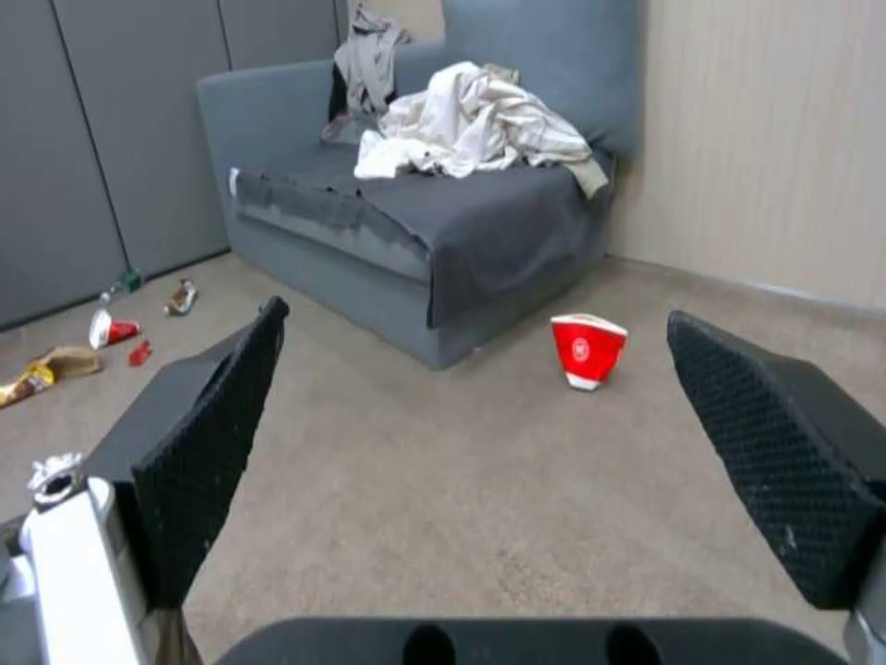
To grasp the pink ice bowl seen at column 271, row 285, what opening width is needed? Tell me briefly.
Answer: I can't find the pink ice bowl in this picture.
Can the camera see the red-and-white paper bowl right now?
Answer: yes
